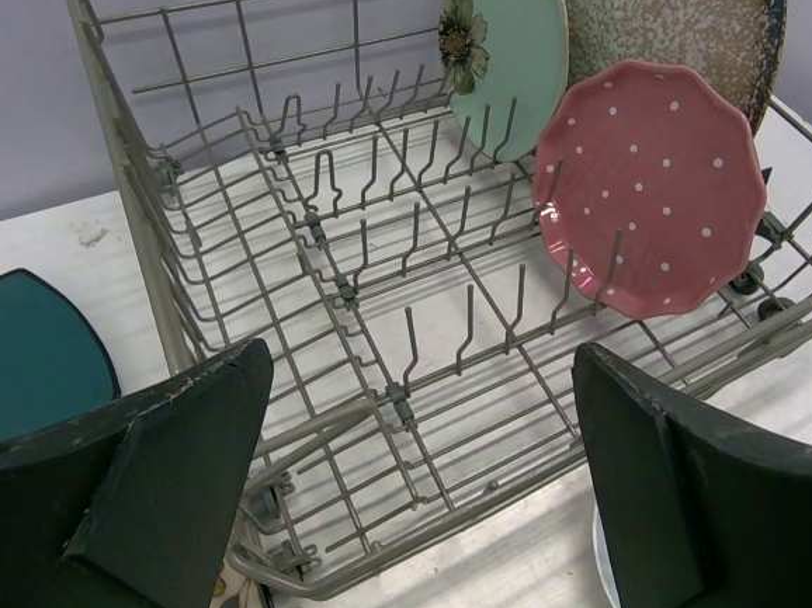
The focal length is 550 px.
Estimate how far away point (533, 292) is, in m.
0.516
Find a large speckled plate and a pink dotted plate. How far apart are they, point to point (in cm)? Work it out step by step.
Large speckled plate: at (700, 9), depth ≈ 38.7 cm
Pink dotted plate: at (648, 173), depth ≈ 41.9 cm
Offset in the image plane ≈ 11.3 cm
Depth offset = 41.9 − 38.7 = 3.2 cm
Distance = √(offset in the image plane² + depth offset²) = √(11.3² + 3.2²) = 11.7 cm
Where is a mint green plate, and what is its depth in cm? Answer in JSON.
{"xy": [503, 25], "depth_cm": 50.3}
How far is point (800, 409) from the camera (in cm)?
47.2
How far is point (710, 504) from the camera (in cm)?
7.3
